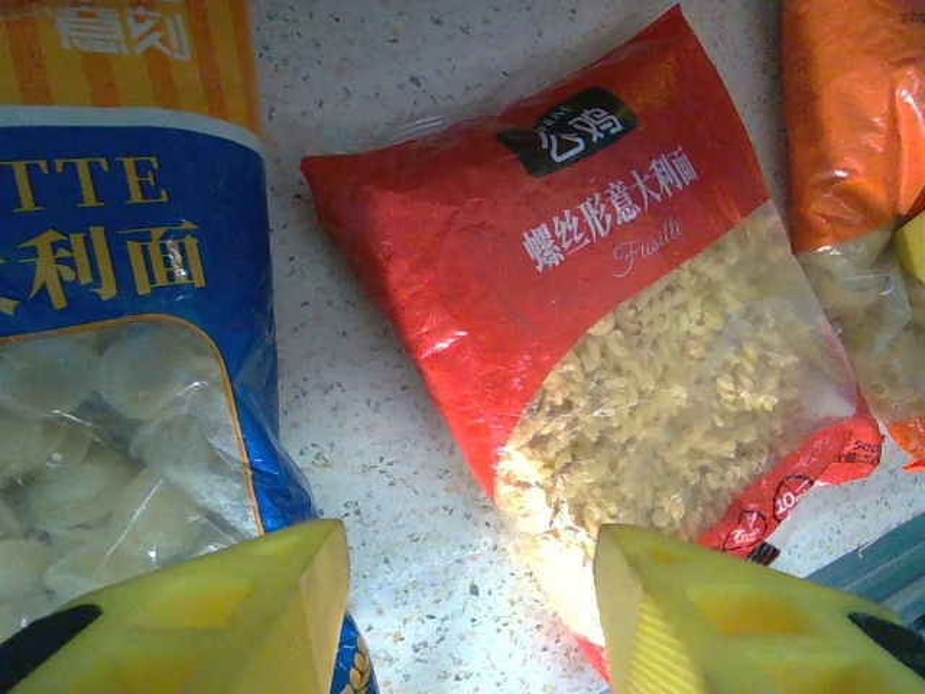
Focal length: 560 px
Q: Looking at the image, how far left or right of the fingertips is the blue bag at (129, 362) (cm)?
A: I'd say 7.7 cm to the left.
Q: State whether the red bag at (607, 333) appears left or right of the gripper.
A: Right, I think.
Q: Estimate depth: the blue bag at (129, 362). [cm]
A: Estimated at 12.5 cm.
